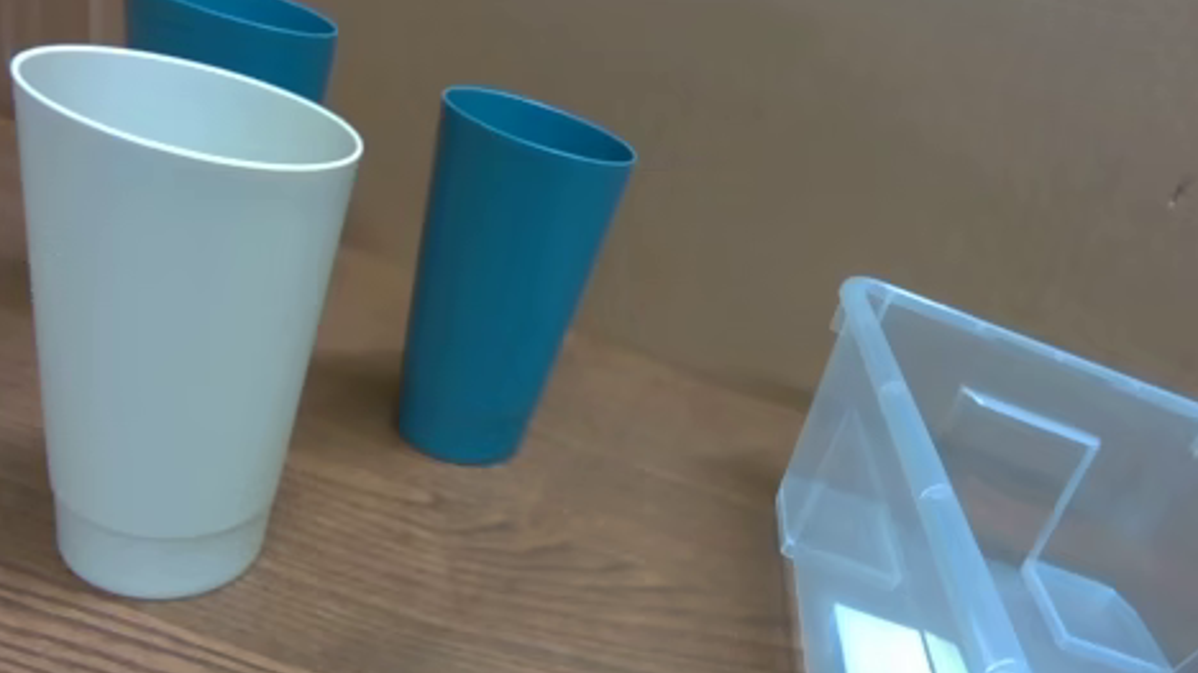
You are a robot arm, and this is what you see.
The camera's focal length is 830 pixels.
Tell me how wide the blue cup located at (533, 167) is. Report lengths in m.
0.074 meters

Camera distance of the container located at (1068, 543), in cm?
51.5 centimeters

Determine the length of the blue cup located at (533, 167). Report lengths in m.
0.179 meters

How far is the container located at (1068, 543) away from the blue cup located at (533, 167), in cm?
39.6 centimeters

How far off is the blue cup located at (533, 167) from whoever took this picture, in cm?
33.7 centimeters

